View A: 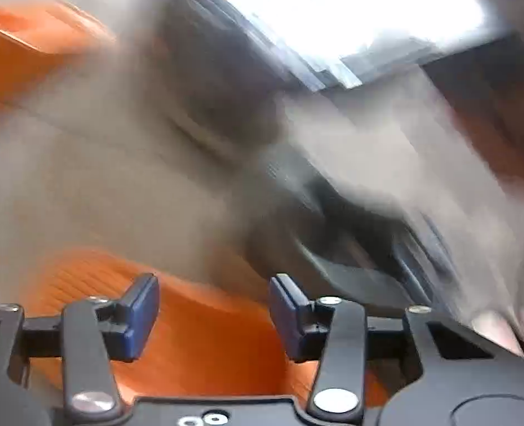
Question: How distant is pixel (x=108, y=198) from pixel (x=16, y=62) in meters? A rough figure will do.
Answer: about 0.13 m

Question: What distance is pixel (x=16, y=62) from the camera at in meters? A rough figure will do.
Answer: about 0.25 m

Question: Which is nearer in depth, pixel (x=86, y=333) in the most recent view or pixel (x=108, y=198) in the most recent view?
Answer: pixel (x=86, y=333) in the most recent view

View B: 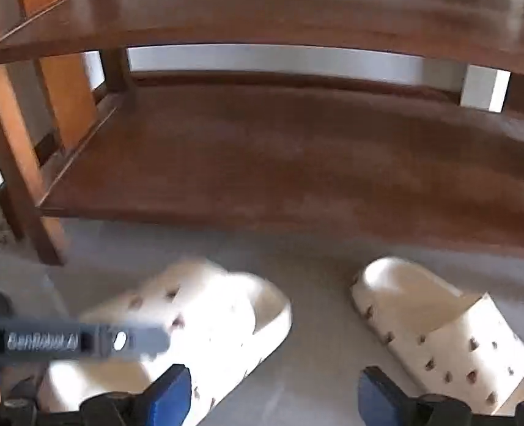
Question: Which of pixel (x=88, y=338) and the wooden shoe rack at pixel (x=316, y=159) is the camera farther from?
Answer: the wooden shoe rack at pixel (x=316, y=159)

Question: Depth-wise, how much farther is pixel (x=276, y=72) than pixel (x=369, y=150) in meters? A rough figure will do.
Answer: about 0.20 m

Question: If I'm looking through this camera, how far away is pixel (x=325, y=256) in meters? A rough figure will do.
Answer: about 0.51 m

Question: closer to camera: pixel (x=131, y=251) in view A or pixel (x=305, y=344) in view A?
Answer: pixel (x=305, y=344) in view A

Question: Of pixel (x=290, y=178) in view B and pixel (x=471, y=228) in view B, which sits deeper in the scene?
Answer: pixel (x=290, y=178) in view B

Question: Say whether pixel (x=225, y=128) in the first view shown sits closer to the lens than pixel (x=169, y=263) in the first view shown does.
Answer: no

